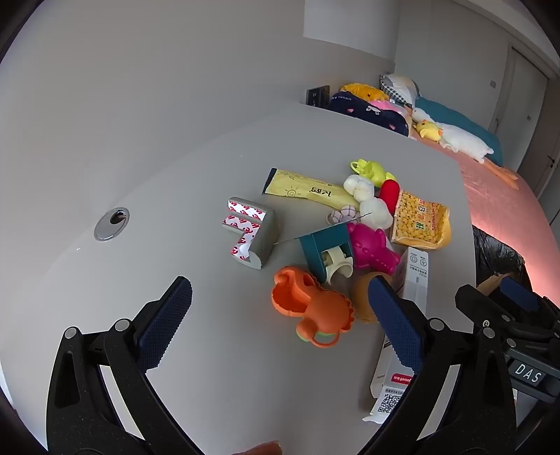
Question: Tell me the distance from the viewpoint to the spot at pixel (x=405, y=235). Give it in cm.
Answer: 21.7 cm, roughly.

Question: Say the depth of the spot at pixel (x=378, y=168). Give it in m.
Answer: Somewhere near 0.281 m.

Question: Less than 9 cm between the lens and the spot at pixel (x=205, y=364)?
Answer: No.

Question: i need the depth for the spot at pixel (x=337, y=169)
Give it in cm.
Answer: Close to 33.0 cm.

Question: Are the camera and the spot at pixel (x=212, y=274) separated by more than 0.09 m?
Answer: Yes.

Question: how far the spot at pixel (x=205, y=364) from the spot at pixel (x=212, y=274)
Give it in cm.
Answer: Somewhere around 8.7 cm.

